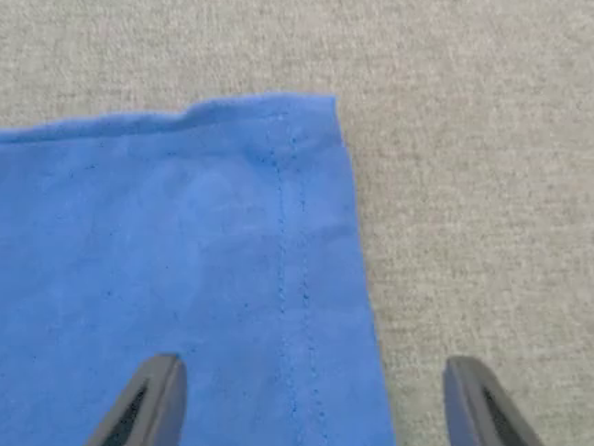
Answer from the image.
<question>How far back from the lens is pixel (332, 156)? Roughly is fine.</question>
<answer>17 centimeters.</answer>
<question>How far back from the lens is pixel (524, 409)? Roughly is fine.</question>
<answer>13 centimeters.</answer>
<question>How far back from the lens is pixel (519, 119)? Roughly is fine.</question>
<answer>18 centimeters.</answer>
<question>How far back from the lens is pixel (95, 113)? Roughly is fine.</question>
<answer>18 centimeters.</answer>
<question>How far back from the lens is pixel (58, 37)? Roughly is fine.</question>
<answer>19 centimeters.</answer>
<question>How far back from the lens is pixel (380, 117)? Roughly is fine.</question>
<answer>18 centimeters.</answer>
